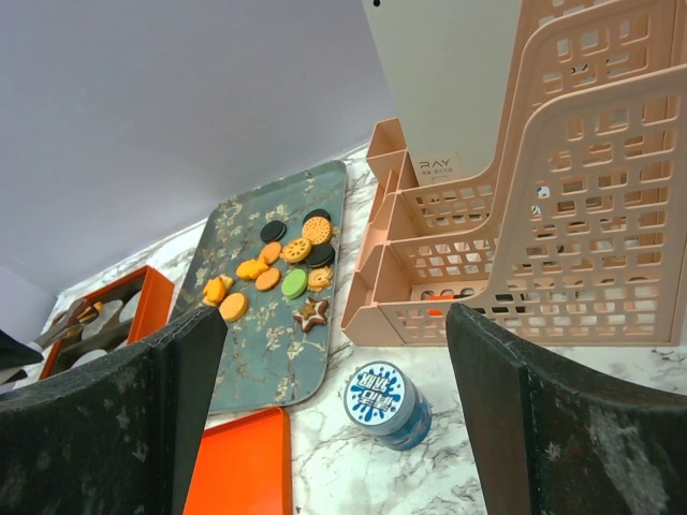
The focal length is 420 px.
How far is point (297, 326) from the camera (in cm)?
56.8
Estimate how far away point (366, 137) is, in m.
0.776
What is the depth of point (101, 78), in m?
0.661
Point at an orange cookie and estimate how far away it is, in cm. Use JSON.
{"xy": [316, 227], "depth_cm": 64.7}
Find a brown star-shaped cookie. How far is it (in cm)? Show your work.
Position in the image: (311, 315)
Endpoints: (309, 331), (311, 297)
Size in the image = √((311 - 309)² + (331 - 297)²) = 34 px
Actual size ≈ 4.7 cm
Depth = focal length · actual size / size in the image = 420 · 4.7 / 34 = 58.1 cm
